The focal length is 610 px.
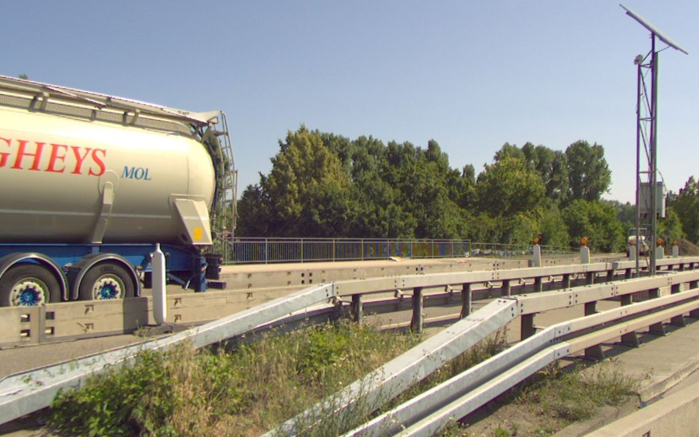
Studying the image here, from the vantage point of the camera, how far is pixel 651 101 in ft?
48.4

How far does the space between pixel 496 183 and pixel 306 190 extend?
17.2 m

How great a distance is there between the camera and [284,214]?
45.6 meters

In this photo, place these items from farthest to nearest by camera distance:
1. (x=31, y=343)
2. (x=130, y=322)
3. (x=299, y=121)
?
(x=299, y=121)
(x=130, y=322)
(x=31, y=343)

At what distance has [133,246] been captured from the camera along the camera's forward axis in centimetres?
1085

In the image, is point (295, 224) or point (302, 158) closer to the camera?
point (295, 224)

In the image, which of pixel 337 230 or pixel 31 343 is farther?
pixel 337 230

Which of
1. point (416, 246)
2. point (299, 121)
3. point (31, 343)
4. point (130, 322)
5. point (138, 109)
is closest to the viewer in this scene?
point (31, 343)

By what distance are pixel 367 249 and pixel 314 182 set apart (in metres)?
8.35

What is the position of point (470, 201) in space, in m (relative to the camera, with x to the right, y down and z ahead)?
(12.18, -1.58, 63.34)

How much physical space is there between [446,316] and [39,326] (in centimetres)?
641

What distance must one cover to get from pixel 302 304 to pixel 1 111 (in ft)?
19.1

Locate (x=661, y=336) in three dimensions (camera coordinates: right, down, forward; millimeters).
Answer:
(4291, 1580, 8836)

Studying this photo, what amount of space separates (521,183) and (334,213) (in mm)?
20245

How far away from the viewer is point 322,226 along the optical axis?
41753 mm

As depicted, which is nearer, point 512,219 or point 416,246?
point 416,246

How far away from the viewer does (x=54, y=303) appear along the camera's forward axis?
26.8ft

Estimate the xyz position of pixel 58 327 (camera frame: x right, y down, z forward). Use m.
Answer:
(-4.04, 1.46, 8.16)

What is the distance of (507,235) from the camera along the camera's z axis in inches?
2141

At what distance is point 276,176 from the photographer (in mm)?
47747

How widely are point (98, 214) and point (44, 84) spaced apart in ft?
7.11

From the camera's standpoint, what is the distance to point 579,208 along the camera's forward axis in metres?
82.8

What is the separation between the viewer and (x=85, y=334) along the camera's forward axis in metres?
8.47
